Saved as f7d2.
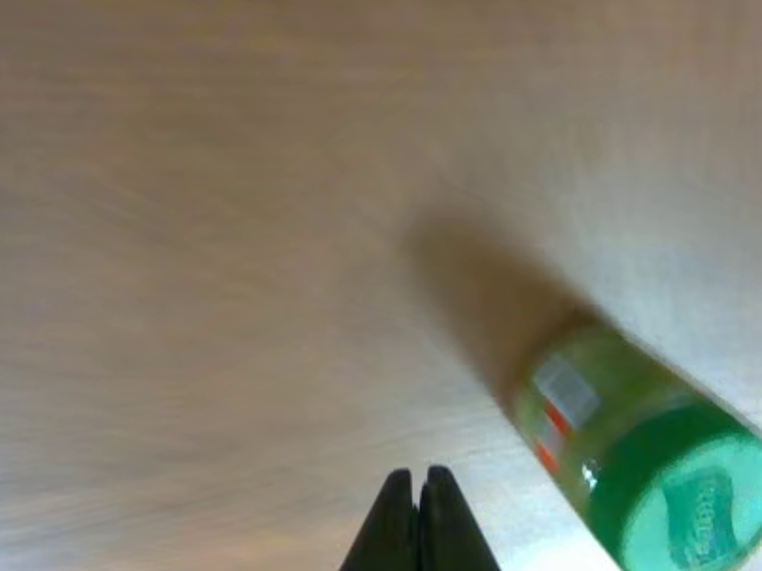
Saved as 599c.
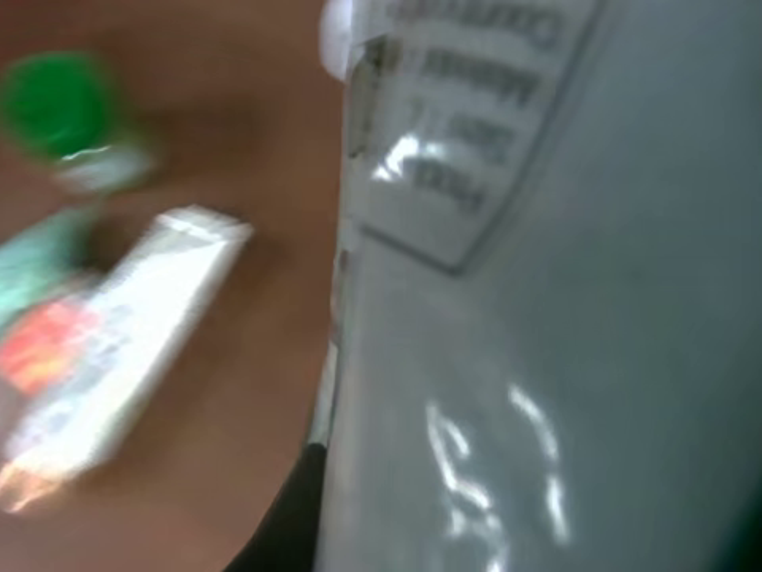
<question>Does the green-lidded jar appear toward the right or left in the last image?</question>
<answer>left</answer>
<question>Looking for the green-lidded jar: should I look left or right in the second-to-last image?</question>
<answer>right</answer>
